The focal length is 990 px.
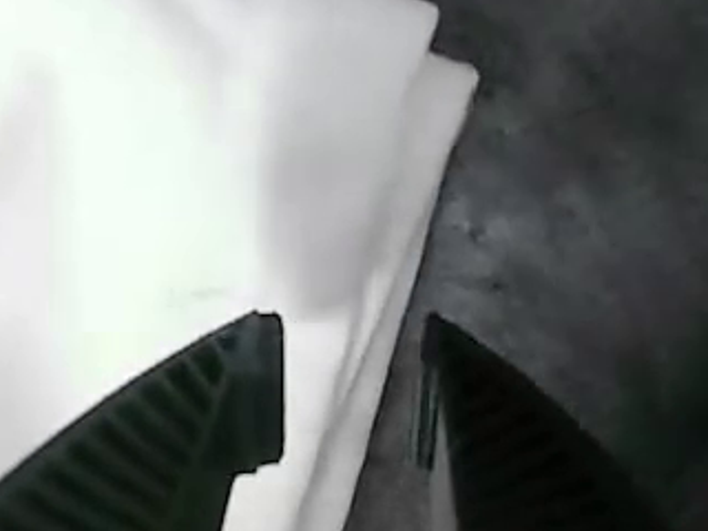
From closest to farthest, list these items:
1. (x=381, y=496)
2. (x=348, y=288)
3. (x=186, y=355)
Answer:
(x=186, y=355)
(x=348, y=288)
(x=381, y=496)

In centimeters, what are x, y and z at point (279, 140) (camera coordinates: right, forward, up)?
(-1.0, 13.2, 1.7)

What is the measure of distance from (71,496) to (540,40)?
81mm

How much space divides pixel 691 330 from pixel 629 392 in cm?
1.5

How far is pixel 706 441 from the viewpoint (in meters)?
0.168

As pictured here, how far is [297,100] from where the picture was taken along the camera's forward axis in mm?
131

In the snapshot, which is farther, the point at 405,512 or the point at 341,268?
the point at 405,512

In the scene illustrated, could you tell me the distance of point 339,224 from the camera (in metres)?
0.135

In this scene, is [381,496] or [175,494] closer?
[175,494]

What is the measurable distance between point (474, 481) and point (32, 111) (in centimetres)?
8.0

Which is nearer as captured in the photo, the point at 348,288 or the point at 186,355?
the point at 186,355

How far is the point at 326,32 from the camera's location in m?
0.127

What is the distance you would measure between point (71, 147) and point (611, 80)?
76 millimetres

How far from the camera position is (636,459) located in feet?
0.564

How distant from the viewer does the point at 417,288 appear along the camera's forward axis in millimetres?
156

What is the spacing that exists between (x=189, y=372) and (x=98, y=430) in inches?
0.55

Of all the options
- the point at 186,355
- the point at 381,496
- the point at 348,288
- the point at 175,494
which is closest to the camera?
the point at 175,494

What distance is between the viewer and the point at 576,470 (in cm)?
10.2

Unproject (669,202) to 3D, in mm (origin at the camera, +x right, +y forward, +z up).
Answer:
(45, 143, 9)

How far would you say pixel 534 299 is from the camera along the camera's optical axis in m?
0.155

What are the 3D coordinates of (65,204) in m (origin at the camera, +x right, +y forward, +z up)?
(-0.042, 0.146, 0.009)

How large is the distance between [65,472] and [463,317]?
7.5 cm

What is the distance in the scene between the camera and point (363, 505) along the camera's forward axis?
0.604 ft
